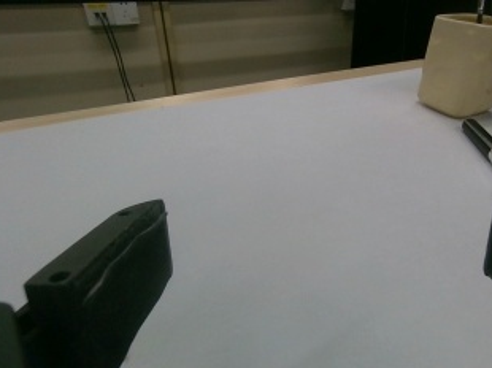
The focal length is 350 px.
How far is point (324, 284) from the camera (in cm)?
21.2
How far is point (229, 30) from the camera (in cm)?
150.2
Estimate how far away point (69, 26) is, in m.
1.185
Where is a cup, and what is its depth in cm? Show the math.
Pixel: (472, 48)
Edges: (454, 116), (478, 24)
Size in the image = √((478 − 454)² + (116 − 24)²) = 95 px
Physical size ≈ 10.5 cm
Distance = focal length × physical size / size in the image = 350 × 10.5 / 95 = 38.7 cm
